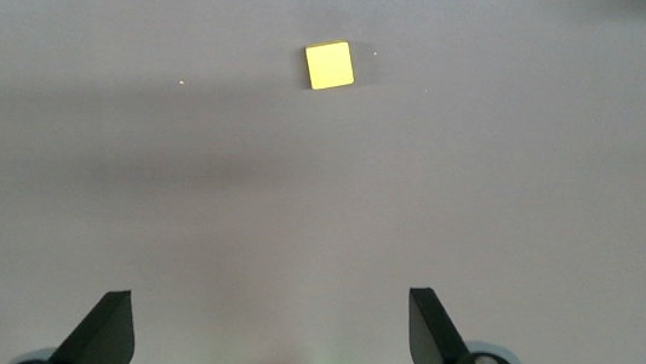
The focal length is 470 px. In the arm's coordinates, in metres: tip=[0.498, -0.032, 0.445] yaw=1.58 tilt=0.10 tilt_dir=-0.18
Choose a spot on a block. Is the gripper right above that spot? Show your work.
Block: pixel (330, 66)
Spot straight below the gripper: (297, 97)
Error right in the image ≈ 0.040 m
Error up in the image ≈ 0.044 m
Image right, in the arm's axes = (cos(yaw), sin(yaw)) = (cos(1.58), sin(1.58)) = (-0.009, 1.000)
Image up, in the arm's axes = (-sin(yaw), cos(yaw)) = (-1.000, -0.009)
Move = error right × image right + error up × image up = 0.040 × (-0.009, 1.000) + 0.044 × (-1.000, -0.009) = (-0.044, 0.040) m
Goal = tip + move = (0.498, -0.032) + (-0.044, 0.040) = (0.454, 0.008) m
Distance to move = √((-0.044)² + 0.040²) = 0.059 m
Lined up (within 0.02 m)? 0.059 ≥ 0.02, so no
